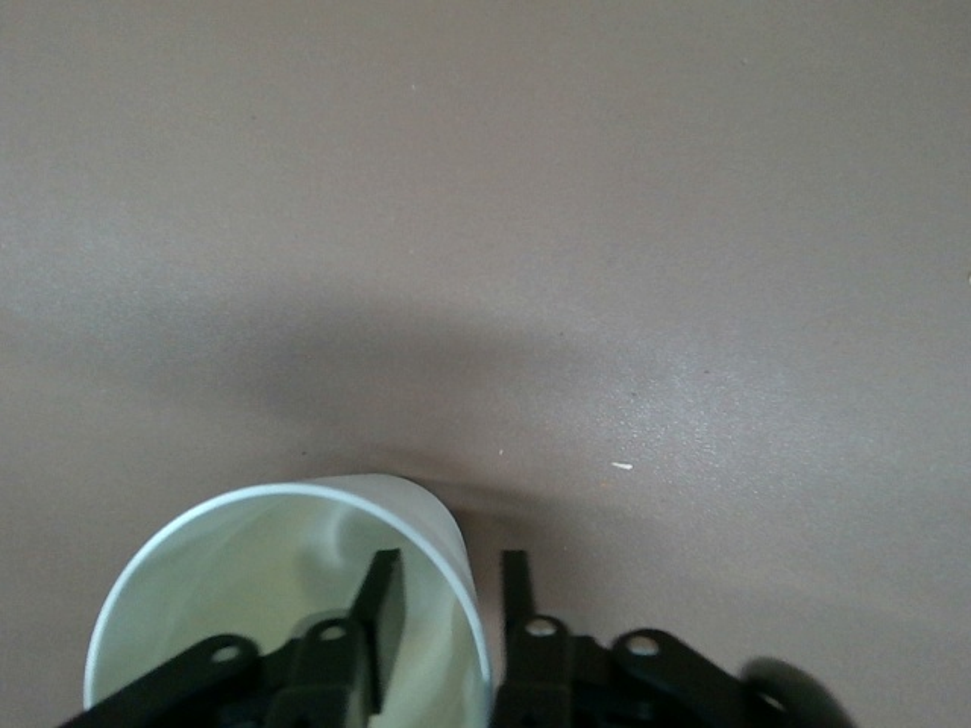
1. Is the cup at <261, 560> left or right of the robot hand?
Relative to the end effector, the cup at <261, 560> falls on the left.
